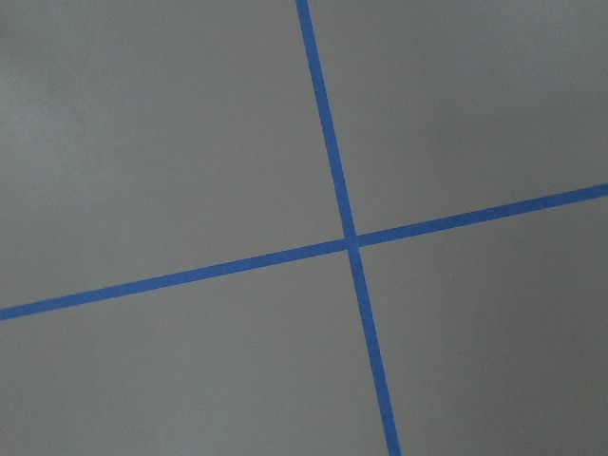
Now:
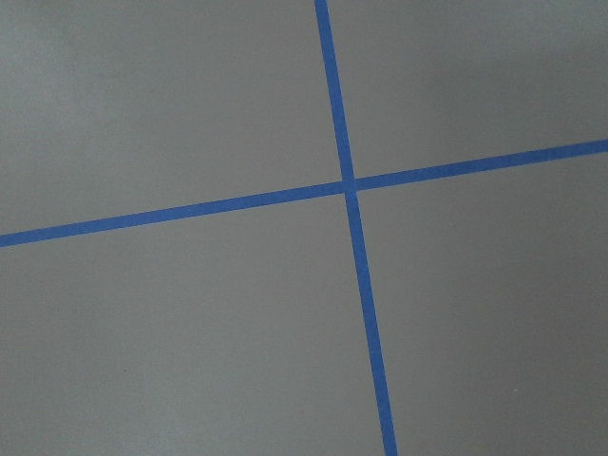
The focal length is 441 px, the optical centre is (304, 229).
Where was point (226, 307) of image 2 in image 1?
[238, 366]
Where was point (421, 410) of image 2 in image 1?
out of view
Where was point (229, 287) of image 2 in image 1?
[240, 346]
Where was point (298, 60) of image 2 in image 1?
[296, 123]
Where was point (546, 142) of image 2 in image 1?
[538, 192]
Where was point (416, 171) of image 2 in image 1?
[415, 225]
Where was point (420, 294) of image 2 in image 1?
[426, 344]
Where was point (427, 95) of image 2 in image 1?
[422, 152]
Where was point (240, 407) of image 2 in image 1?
out of view
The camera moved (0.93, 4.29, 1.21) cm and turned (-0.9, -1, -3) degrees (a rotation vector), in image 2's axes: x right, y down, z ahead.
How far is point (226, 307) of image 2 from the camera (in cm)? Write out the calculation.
Same point in image 1: (238, 366)
Lens distortion: small
With the camera's turn undone = (238, 366) rotated by (0.9, 1, 3) degrees = (239, 355)
Parallax in y = 355 - 307 = 48 px
Pixels from centre = 355 - 229 = 126 px
Depth = (focal length * move down - pixels from centre * move ahead) / parallax = (441 * 4.29 - 126 * 1.21) / 48 = (1891.89 - 152.46) / 48 = 1739.43 / 48 = 36.2 cm
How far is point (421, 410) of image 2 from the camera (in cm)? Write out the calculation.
Same point in image 1: out of view, so can't triangulate
Depth ≈ 35.3 cm
